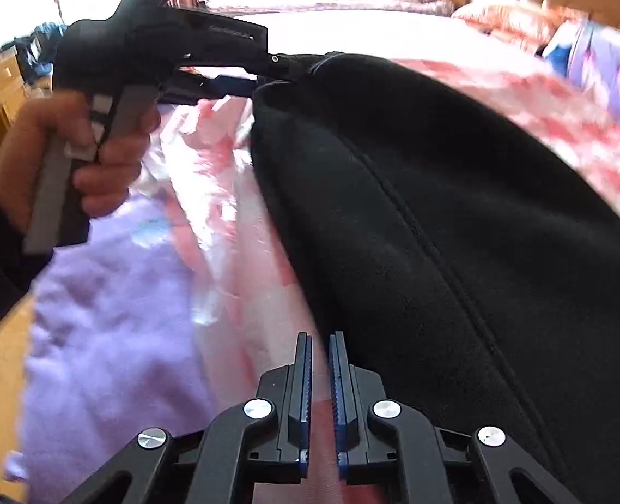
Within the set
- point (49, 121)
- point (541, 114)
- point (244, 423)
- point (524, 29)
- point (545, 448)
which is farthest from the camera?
point (524, 29)

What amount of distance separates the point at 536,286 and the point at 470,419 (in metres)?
0.080

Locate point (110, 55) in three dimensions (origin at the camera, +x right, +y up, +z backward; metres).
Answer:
(-0.101, 0.100, -0.127)

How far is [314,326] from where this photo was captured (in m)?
0.140

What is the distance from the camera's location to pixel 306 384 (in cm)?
8.9

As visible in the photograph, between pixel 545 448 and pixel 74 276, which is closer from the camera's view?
pixel 545 448

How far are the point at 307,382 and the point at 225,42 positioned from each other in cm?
18.0

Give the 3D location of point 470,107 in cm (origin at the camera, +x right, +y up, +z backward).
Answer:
(11.1, 10.2, -20.0)

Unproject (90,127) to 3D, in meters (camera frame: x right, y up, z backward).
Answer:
(-0.119, 0.068, -0.145)

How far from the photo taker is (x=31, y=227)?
138 millimetres

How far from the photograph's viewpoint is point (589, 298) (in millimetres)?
133

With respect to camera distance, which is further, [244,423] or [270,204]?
[270,204]

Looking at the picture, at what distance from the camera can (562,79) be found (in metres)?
0.860

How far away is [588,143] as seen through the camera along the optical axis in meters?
0.306

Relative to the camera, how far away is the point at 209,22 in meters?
0.152

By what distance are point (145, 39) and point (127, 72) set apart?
20 mm

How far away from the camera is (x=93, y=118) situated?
145 mm

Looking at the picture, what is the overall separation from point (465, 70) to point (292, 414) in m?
0.458

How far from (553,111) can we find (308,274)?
44.7 centimetres

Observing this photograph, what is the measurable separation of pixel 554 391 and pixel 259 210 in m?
0.183

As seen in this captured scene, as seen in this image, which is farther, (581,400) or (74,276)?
(74,276)

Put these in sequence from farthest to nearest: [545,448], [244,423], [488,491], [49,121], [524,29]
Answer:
[524,29] > [49,121] > [545,448] > [244,423] > [488,491]

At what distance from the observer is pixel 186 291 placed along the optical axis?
0.260 meters
